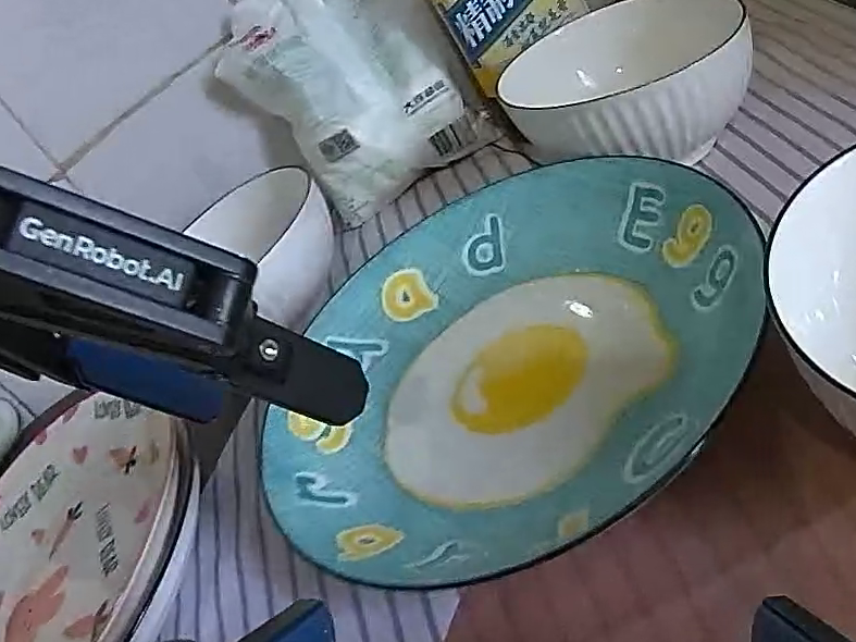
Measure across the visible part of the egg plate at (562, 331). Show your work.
Actual size: about 18.9 cm
Edge pixels: (280, 526), (753, 218)
Size in the image = sqrt((753 - 280)^2 + (526 - 218)^2) = 564 px
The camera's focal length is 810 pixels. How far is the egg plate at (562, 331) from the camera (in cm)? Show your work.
Depth = focal length * actual size / size in the image = 810 * 18.9 / 564 = 27.1 cm
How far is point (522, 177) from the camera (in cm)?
33.3
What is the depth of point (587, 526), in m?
0.22
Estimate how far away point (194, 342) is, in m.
0.14
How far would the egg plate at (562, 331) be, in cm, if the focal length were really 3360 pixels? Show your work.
Depth = focal length * actual size / size in the image = 3360 * 18.9 / 564 = 112.6 cm
